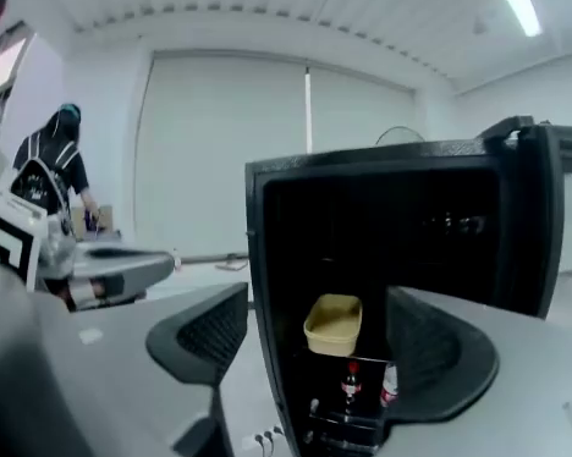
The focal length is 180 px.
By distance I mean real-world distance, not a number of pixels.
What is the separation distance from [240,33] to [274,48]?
0.401 metres

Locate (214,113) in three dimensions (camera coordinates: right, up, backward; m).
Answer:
(-0.728, 1.084, -1.536)

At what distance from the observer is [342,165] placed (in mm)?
207

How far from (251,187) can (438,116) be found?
3087mm

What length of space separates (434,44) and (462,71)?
902 mm

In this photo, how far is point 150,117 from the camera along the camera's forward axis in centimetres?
141.6

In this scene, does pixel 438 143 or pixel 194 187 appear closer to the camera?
pixel 438 143

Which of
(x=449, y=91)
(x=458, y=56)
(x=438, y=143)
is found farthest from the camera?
(x=449, y=91)

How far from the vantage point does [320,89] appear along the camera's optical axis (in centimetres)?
167.8

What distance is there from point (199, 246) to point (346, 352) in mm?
1697

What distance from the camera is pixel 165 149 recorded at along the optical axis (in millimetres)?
1512

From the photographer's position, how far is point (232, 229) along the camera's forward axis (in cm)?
178.3

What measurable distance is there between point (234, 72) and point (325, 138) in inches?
47.89

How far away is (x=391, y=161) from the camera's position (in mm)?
178

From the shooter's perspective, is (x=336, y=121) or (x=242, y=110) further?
(x=336, y=121)

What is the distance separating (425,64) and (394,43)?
0.720 meters

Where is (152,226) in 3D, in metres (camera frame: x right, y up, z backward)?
(-1.275, -0.022, -1.606)

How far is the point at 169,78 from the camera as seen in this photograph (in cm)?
136.5

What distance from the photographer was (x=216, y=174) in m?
1.655

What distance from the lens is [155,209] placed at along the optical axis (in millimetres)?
1590

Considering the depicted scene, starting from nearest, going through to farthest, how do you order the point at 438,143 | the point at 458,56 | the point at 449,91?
the point at 438,143 → the point at 458,56 → the point at 449,91

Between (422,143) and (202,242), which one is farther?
(202,242)

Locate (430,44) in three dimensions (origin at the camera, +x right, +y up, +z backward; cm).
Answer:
(173.6, 221.0, -113.4)
